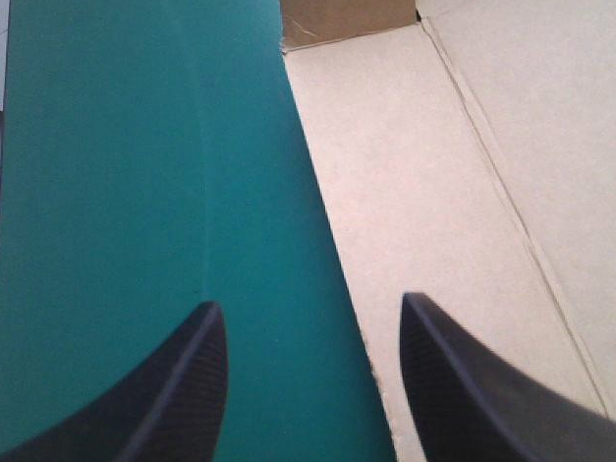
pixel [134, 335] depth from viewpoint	13.0 inches
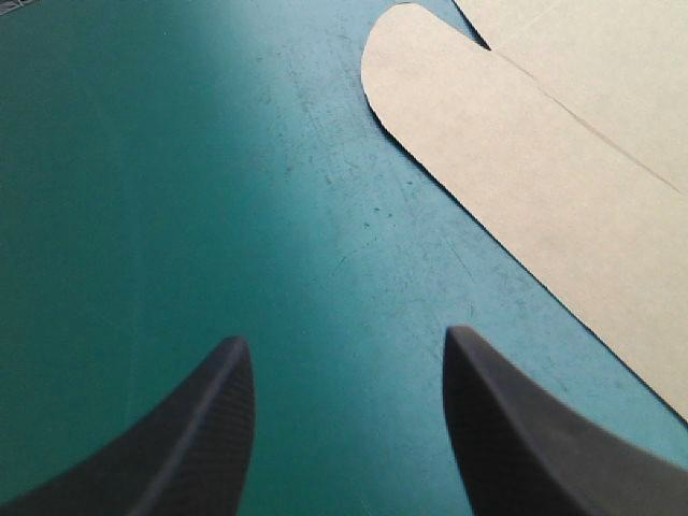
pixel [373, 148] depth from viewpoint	15.3 inches
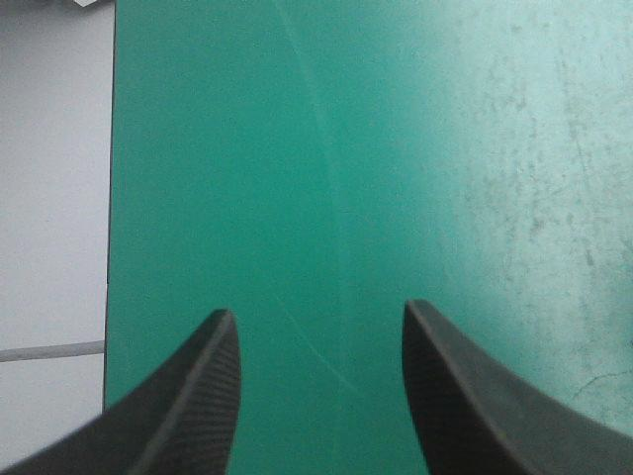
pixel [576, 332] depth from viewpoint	11.2 inches
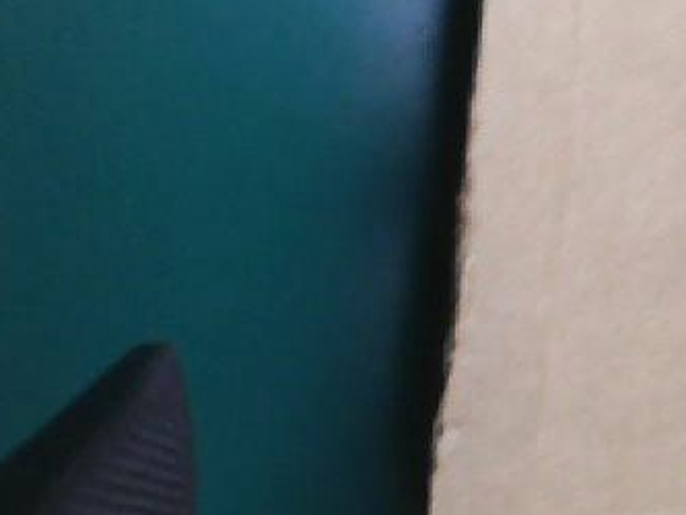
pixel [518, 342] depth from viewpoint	9.1 inches
